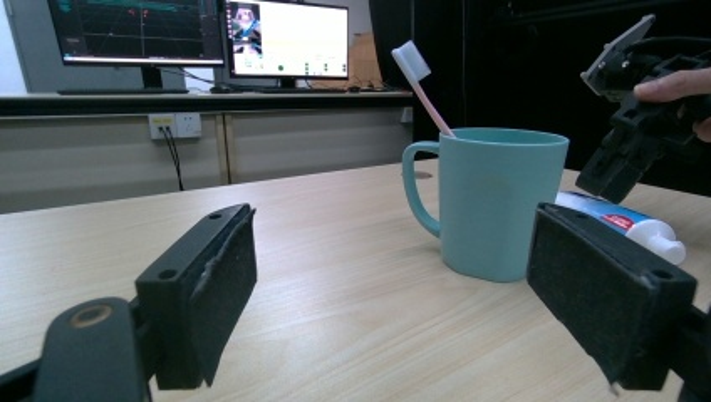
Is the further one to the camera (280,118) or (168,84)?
(168,84)

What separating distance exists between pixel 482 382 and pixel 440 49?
1.469m

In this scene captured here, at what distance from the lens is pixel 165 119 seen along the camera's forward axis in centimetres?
125.2

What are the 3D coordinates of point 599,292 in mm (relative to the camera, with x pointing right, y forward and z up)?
(46, 68, -17)

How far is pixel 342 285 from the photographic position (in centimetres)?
25.7

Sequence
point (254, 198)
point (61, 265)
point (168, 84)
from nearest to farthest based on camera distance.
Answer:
point (61, 265)
point (254, 198)
point (168, 84)

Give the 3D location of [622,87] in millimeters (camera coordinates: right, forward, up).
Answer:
(259, 346, 109)

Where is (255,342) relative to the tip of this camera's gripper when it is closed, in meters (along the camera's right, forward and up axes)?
(-0.065, 0.087, -0.072)

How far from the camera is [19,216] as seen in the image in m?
0.375

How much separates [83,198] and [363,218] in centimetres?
122.9

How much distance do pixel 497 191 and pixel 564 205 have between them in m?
0.183

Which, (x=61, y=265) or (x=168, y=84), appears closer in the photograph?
(x=61, y=265)

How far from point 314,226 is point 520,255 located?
7.45 inches

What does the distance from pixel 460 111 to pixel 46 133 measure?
141.9cm

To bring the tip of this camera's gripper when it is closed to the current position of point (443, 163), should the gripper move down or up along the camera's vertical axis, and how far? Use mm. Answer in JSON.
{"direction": "up", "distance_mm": 33}

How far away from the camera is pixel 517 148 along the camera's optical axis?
223mm

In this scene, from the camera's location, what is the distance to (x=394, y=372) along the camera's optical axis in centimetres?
18.0

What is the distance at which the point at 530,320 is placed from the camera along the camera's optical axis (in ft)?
0.723

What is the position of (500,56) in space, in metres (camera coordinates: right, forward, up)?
(0.527, 1.298, 0.520)

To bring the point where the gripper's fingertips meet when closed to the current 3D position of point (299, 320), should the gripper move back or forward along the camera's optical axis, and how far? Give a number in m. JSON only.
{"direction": "forward", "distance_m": 0.106}

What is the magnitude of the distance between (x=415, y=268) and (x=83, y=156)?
4.261ft

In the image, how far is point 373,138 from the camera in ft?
5.941

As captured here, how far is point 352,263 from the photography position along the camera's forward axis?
0.288 metres

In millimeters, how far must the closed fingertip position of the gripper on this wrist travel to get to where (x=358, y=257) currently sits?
190

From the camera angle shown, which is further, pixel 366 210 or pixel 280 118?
pixel 280 118

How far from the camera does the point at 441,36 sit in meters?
1.419

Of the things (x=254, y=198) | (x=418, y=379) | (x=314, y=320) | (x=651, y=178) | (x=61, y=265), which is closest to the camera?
(x=418, y=379)
